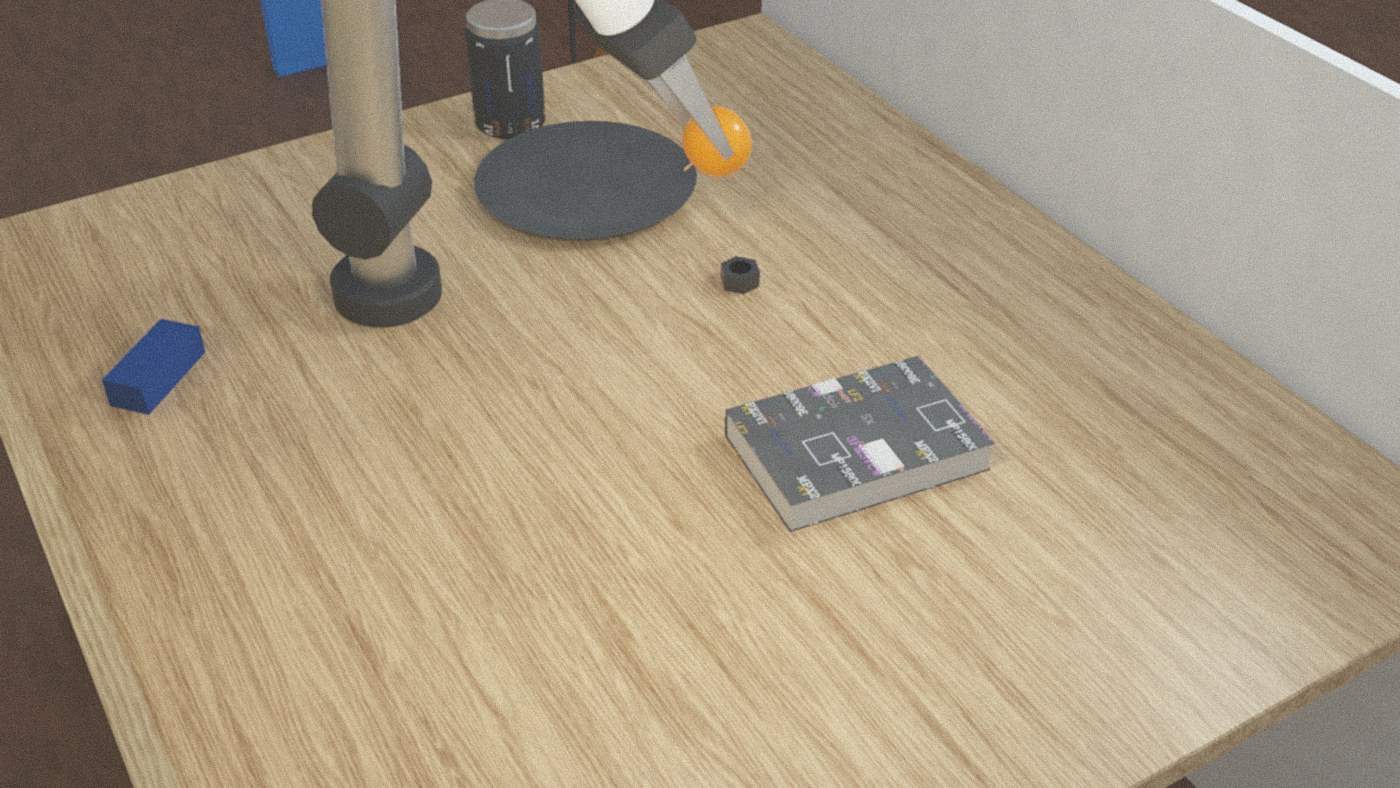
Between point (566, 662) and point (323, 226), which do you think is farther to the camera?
point (323, 226)

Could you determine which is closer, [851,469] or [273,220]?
[851,469]

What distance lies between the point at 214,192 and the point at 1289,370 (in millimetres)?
1202

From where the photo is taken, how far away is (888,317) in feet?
5.30

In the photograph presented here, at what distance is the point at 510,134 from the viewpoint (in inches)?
74.16

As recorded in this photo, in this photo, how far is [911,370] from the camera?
149.4cm

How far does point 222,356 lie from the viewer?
1562 mm

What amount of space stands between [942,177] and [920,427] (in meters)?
0.50

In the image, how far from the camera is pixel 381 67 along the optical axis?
1.44 metres

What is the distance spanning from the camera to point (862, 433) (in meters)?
1.42

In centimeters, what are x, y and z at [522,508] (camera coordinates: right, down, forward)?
(-16.0, 10.4, 139.3)

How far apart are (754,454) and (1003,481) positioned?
0.23 m

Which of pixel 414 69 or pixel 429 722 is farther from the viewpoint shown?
pixel 414 69

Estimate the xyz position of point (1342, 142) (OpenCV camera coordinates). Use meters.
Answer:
(0.575, -0.225, 1.378)

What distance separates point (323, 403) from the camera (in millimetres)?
1506

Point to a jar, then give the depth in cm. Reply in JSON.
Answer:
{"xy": [505, 67], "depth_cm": 182.6}

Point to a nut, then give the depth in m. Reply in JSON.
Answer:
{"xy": [740, 275], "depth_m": 1.638}

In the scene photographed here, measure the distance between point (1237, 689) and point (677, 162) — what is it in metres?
0.91

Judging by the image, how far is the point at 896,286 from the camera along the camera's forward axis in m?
1.66
